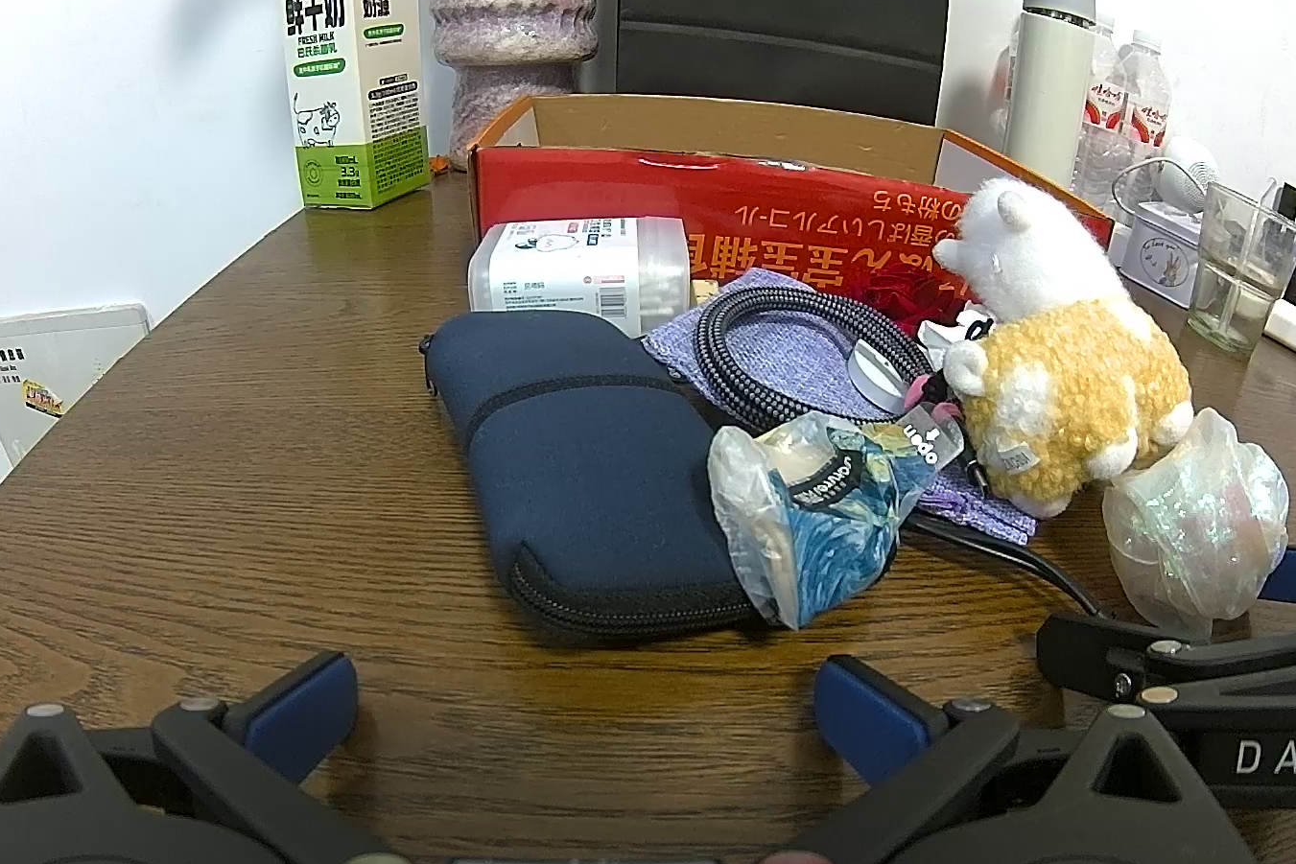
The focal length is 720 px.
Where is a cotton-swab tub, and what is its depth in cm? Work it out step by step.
Location: (579, 268)
Endpoints: (467, 277), (690, 277)
Size in the image = 690 - 467 = 223 px
Real size ≈ 8.2 cm
Depth = focal length * real size / size in the image = 720 * 8.2 / 223 = 26.5 cm
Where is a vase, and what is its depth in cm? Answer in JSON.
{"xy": [512, 10], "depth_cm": 43.6}
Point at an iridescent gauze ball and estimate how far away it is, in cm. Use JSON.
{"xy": [1198, 527], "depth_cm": 13.9}
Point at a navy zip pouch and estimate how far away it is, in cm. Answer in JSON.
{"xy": [589, 479], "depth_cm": 16.6}
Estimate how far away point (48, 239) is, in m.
0.69
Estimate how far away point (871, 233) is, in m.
0.29
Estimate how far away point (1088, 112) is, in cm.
47.9
